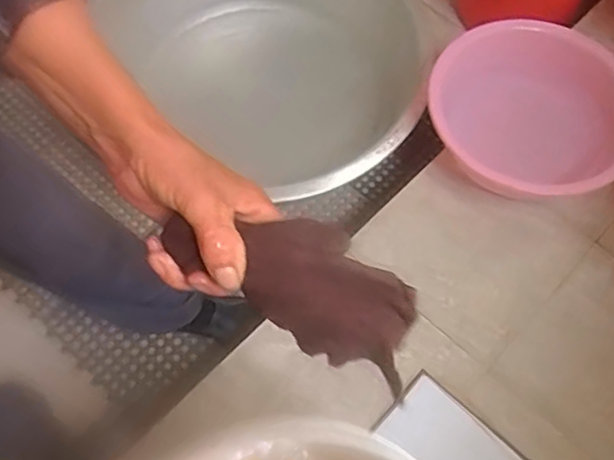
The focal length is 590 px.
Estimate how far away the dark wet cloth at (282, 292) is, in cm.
33.5
